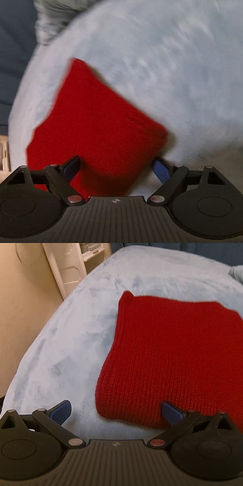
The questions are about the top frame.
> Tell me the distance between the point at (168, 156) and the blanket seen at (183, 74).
Taking depth into account, the point at (168, 156) and the blanket seen at (183, 74) are 93 millimetres apart.
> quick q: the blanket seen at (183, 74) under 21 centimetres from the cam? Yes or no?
yes
